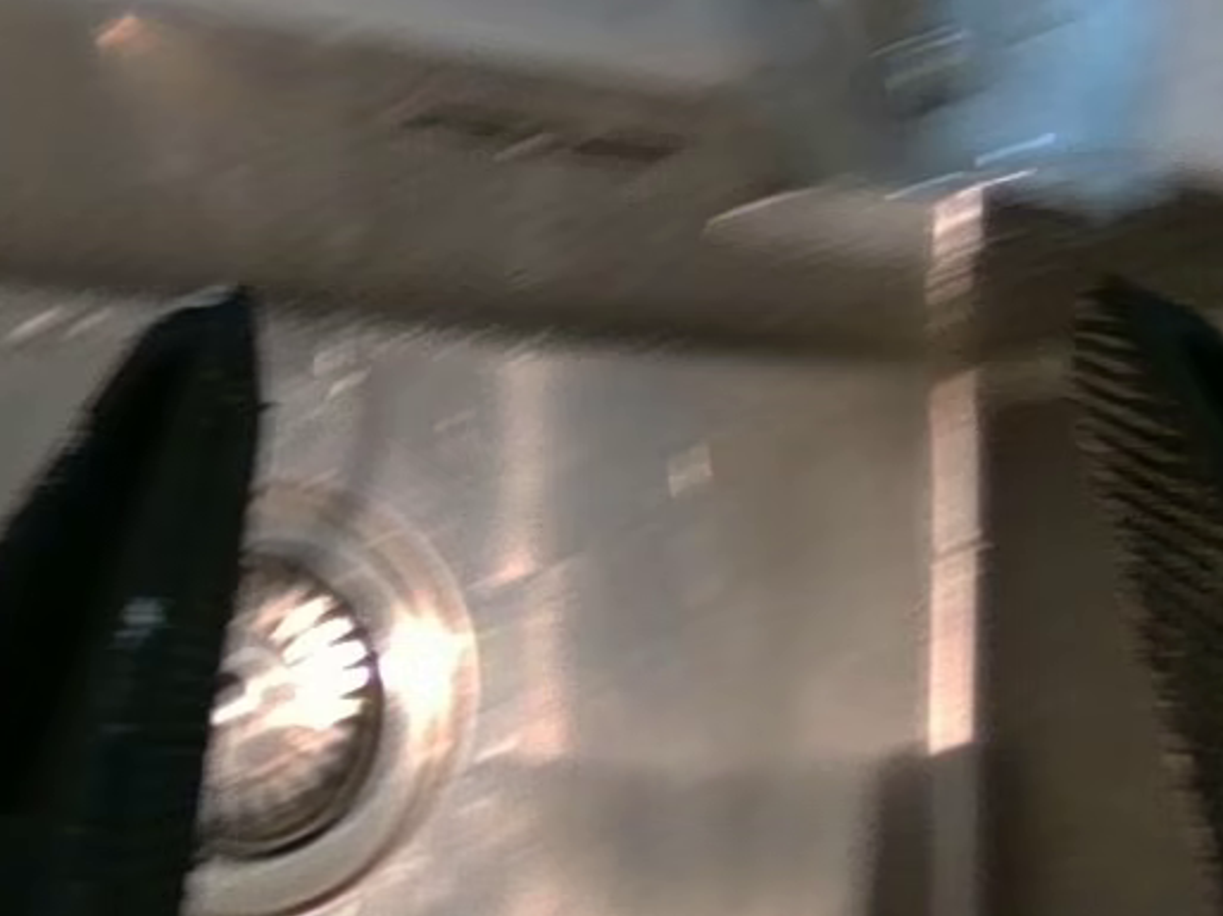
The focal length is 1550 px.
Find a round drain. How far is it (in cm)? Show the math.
Location: (305, 674)
Edge pixels: (274, 853), (320, 578)
Size in the image = √((320 - 274)² + (853 - 578)²) = 279 px
Actual size ≈ 7.5 cm
Distance from the camera = focal length · actual size / size in the image = 1550 · 7.5 / 279 = 41.7 cm
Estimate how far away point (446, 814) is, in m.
0.44
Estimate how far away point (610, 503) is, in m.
0.47
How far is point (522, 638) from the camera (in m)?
0.45
